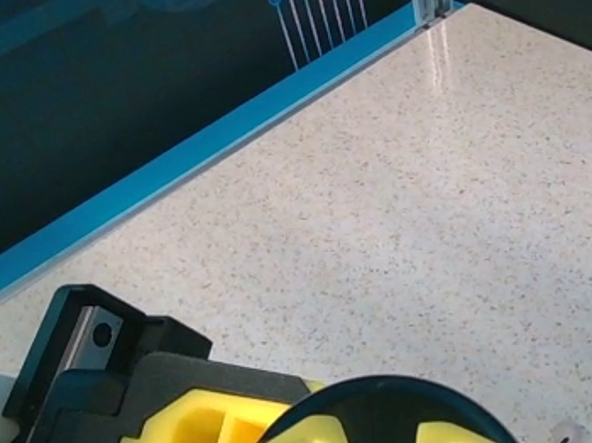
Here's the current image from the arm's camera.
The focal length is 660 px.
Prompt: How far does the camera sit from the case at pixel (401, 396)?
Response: The case at pixel (401, 396) sits about 102 millimeters away.

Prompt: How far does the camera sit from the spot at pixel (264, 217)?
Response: The spot at pixel (264, 217) sits about 632 millimeters away.

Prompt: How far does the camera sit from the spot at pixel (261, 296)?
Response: The spot at pixel (261, 296) sits about 569 millimeters away.

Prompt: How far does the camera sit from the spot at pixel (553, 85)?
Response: The spot at pixel (553, 85) sits about 663 millimeters away.

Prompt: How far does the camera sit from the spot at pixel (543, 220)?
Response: The spot at pixel (543, 220) sits about 548 millimeters away.

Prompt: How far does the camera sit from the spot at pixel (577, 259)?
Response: The spot at pixel (577, 259) sits about 512 millimeters away.

